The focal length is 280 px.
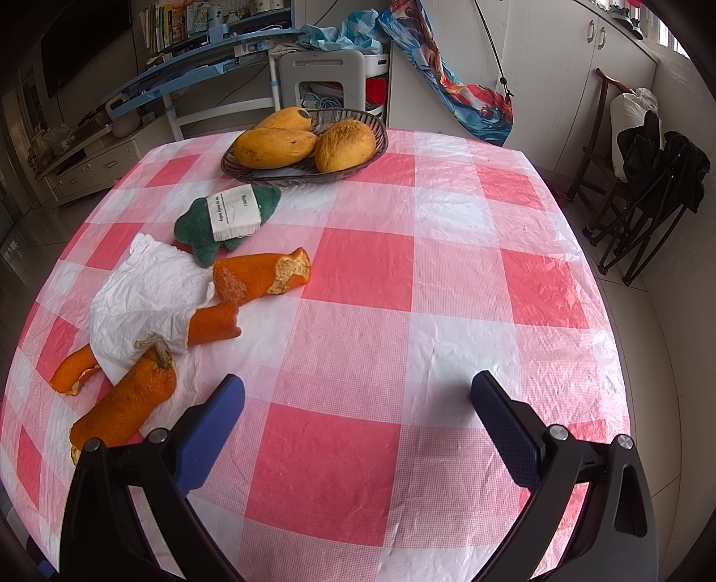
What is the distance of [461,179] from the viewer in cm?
19.8

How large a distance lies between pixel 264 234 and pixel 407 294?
9.6 cm

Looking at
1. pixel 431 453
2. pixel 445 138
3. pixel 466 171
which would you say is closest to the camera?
pixel 431 453

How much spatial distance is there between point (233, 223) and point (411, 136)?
20.2 cm

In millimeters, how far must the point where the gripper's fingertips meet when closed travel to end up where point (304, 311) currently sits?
42

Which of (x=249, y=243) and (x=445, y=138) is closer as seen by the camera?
(x=249, y=243)

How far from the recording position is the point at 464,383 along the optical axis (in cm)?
11.0

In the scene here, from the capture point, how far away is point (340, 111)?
24.2 cm

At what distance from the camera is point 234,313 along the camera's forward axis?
0.112m

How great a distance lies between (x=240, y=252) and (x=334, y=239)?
58mm

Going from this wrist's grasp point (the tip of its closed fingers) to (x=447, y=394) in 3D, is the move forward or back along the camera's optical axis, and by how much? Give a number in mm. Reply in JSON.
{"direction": "back", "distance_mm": 21}

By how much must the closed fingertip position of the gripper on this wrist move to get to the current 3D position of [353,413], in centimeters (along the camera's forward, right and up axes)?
(-2.4, -0.3, -0.9)

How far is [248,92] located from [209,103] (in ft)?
0.775

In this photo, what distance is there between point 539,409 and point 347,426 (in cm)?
8.8

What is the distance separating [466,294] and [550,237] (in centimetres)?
9.8

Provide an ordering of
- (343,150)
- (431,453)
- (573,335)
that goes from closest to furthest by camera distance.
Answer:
(431,453) < (573,335) < (343,150)

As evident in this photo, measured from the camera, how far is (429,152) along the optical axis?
0.732ft

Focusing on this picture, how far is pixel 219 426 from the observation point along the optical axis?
0.082 metres

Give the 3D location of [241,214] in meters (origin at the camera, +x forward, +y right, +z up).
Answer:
(0.144, -0.067, 0.050)

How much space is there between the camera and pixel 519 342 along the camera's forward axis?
0.392 ft

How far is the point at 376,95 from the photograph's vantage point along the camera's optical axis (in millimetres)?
795

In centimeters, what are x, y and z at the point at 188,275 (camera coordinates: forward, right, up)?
(13.5, -9.7, 1.5)

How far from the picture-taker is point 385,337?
124 millimetres

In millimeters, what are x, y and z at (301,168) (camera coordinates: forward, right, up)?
(198, -45, 106)

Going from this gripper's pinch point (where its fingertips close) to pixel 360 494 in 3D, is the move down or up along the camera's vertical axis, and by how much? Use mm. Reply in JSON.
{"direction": "down", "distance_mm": 37}

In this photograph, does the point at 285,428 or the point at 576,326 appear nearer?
the point at 285,428

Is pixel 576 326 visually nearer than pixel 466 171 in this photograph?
Yes
